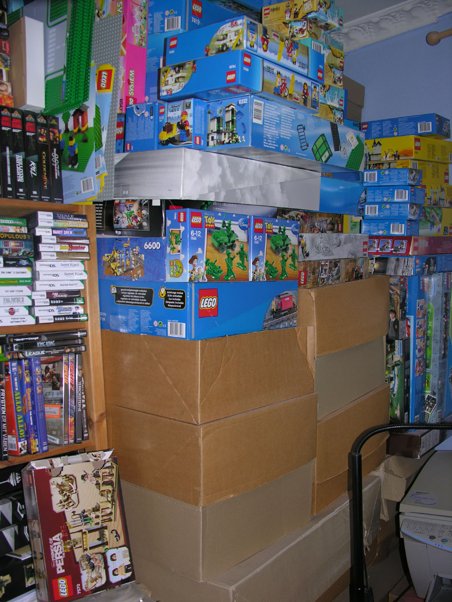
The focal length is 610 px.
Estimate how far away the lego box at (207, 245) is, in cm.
125.4
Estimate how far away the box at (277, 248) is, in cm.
140.7
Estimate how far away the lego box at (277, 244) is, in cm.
140.7
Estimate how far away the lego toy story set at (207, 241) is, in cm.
125.4
